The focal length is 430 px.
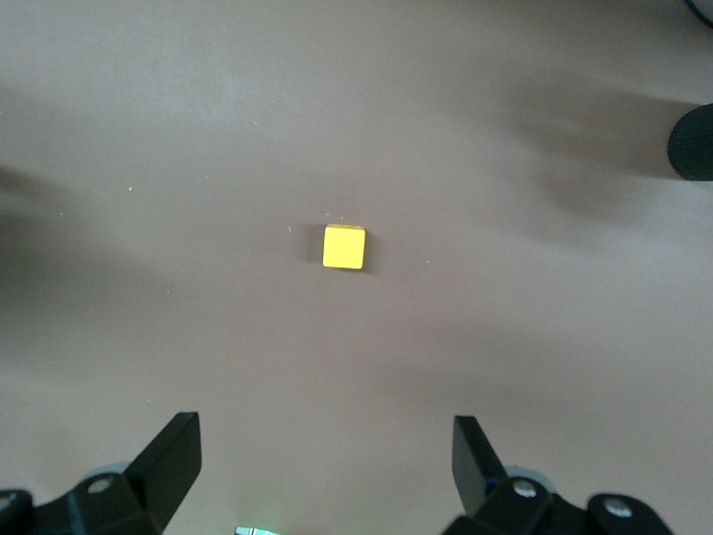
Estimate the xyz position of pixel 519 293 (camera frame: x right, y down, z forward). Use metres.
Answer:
(0.223, 0.034, 0.598)

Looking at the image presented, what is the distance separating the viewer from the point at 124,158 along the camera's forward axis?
56.3 centimetres

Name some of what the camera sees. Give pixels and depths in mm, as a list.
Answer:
- yellow block (344,249): 537 mm

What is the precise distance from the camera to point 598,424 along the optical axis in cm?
63.8

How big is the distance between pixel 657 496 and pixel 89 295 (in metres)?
0.900

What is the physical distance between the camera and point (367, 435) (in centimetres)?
64.4

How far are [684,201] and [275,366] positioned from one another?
604 mm

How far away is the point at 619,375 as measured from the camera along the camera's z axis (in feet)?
2.041

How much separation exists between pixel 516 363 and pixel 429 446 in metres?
0.180

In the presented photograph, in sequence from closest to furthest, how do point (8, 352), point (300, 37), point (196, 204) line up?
1. point (300, 37)
2. point (196, 204)
3. point (8, 352)

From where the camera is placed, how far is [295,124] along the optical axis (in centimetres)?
55.3

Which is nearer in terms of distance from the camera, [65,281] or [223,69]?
[223,69]

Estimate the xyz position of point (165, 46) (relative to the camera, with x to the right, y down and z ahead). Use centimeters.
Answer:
(-24.3, -27.9, 53.5)

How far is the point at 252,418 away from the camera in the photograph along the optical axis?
639 millimetres

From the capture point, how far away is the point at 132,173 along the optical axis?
56.6 cm

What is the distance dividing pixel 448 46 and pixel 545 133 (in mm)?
166

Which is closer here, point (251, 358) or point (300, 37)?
point (300, 37)

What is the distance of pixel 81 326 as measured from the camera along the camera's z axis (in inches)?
24.01
